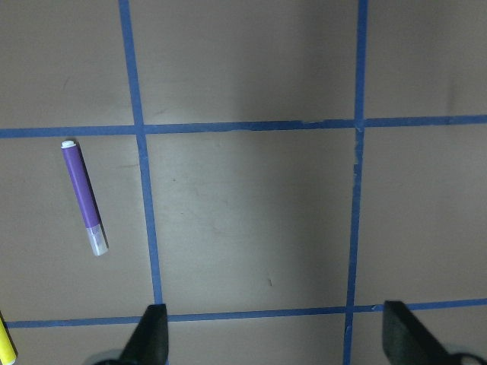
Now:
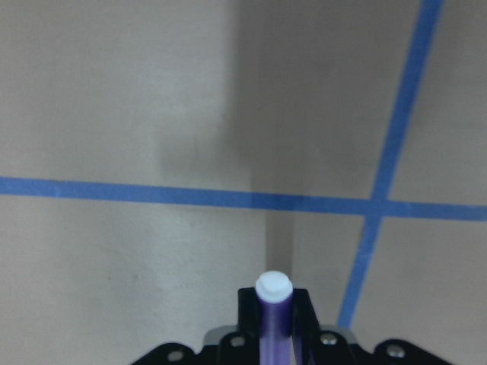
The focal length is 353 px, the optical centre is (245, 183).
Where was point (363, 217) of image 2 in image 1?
[134, 135]
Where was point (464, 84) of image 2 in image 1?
[159, 60]
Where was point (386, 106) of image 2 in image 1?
[125, 75]
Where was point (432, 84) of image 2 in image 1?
[144, 62]
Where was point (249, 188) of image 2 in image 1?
[71, 124]
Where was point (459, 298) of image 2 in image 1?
[208, 181]
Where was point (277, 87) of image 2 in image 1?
[71, 72]
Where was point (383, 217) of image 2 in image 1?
[145, 134]
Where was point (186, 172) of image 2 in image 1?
[39, 119]
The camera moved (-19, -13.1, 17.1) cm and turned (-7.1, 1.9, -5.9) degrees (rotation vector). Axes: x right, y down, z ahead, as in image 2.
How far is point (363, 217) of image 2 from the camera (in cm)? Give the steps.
Match in image 1: (134, 135)
Lens distortion: small
Without the rotation = (134, 135) rotated by (7.1, -1.9, 5.9) degrees = (126, 76)
Disparity in x = 126 - 363 = -237 px
Pixels from centre = 126 - 245 = -119 px
Depth = (focal length * move right - pixels from centre * move ahead) / disparity = (353 * (-19) - (-119) * 17.1) / (-237) = (-6707 - (-2034.9)) / (-237) = -4672.1 / (-237) = 19.7 cm
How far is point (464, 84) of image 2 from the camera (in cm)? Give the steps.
Match in image 1: (159, 60)
Lens distortion: small
Without the rotation = (159, 60) rotated by (7.1, -1.9, 5.9) degrees = (158, -2)
Disparity in x = 158 - 464 = -306 px
Pixels from centre = 158 - 245 = -87 px
Depth = (focal length * move right - pixels from centre * move ahead) / disparity = (353 * (-19) - (-87) * 17.1) / (-306) = (-6707 - (-1487.7)) / (-306) = -5219.3 / (-306) = 17.1 cm
